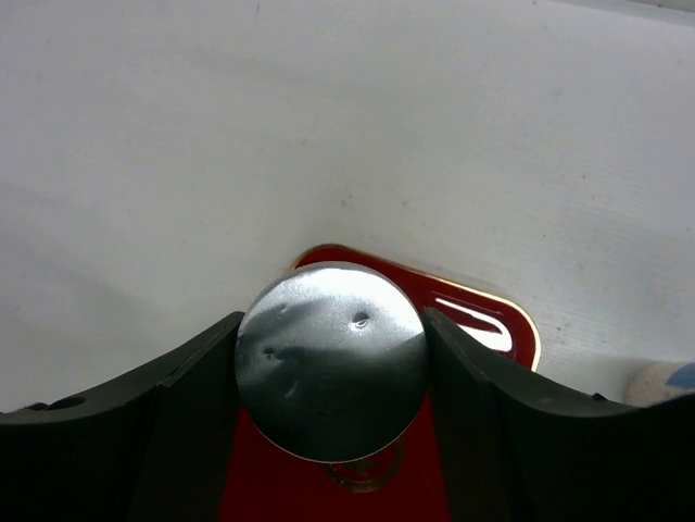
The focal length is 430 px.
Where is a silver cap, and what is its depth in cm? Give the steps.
Location: (331, 352)
Edge pixels: (331, 262), (331, 462)
Apparent span = 462 - 262 = 200 px
True span ~ 5.6 cm
Distance from the camera = focal length * true span / apparent span = 430 * 5.6 / 200 = 12.0 cm
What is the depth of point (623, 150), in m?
0.31
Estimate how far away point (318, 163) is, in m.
0.33
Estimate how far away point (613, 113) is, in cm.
31.3
